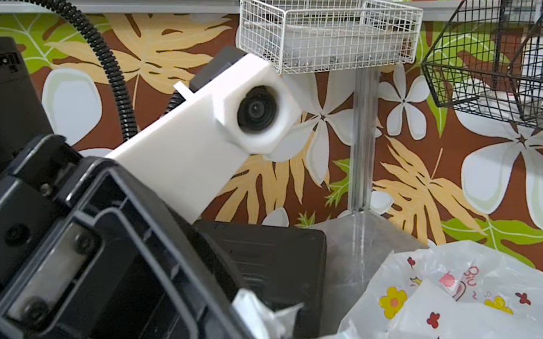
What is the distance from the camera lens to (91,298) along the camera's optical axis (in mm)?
117

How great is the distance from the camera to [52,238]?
121mm

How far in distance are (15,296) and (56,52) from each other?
52.1cm

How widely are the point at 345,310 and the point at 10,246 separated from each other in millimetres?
508

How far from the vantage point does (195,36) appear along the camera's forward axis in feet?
2.033

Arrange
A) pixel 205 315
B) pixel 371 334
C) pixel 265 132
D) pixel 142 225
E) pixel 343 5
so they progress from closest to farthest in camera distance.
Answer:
pixel 205 315
pixel 142 225
pixel 265 132
pixel 371 334
pixel 343 5

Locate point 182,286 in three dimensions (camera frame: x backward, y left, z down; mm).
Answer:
(-101, 23, 28)

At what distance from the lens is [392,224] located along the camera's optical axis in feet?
2.582

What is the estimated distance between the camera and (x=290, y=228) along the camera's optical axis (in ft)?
2.102

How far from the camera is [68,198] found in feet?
0.419

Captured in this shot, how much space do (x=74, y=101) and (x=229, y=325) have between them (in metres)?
0.572

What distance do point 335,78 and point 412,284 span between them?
0.402 m

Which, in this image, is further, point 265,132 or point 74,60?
point 74,60

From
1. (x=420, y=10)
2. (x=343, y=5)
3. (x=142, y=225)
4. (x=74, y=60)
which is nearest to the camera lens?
(x=142, y=225)

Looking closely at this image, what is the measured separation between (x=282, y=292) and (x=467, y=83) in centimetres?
41.3

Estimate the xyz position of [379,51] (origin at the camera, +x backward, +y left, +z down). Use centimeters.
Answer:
(-60.2, -17.2, -17.7)

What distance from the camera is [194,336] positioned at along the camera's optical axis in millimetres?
91

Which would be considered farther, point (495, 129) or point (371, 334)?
point (495, 129)

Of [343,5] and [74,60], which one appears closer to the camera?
[74,60]

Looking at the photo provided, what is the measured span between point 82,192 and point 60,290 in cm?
2.8

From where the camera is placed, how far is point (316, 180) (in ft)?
2.745

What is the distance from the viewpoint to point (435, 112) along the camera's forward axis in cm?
67.7

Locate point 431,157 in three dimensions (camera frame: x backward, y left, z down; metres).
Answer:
(-0.705, -0.294, -0.023)
